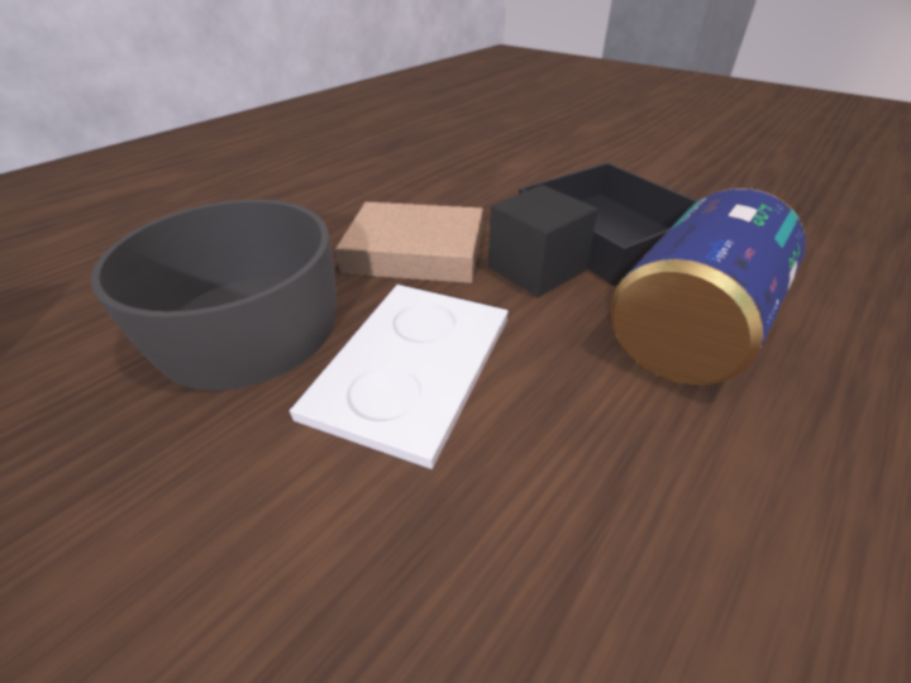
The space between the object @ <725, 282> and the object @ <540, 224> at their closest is 1.8 inches.
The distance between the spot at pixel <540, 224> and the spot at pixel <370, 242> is 4.9 inches.
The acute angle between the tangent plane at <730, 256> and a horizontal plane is 12 degrees.
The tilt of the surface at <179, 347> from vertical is 4 degrees.
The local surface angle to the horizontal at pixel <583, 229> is 90 degrees.
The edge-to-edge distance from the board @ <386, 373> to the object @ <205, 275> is 0.7 inches.
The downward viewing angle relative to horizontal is 42 degrees.
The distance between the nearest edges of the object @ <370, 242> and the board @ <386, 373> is 0.7 inches.
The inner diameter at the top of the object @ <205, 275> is 4.6 inches.
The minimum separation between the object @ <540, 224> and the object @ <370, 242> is 0.4 inches.
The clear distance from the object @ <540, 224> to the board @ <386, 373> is 1.3 inches.
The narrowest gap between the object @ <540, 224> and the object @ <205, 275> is 4.3 inches.
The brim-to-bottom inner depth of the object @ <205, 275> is 2.2 inches.
